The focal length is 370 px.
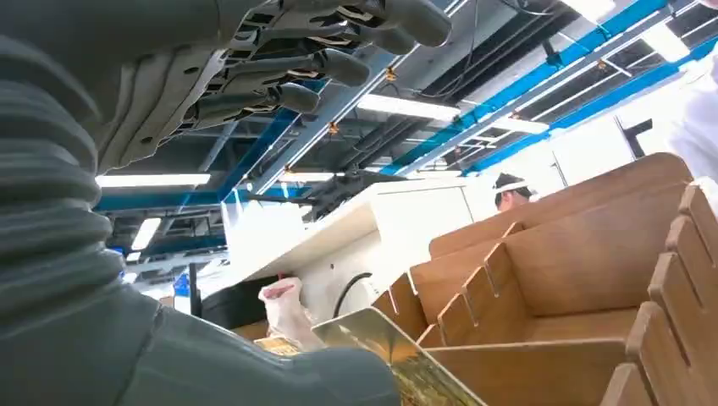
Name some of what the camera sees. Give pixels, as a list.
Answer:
- gold card [407, 359]

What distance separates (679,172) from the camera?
190 mm
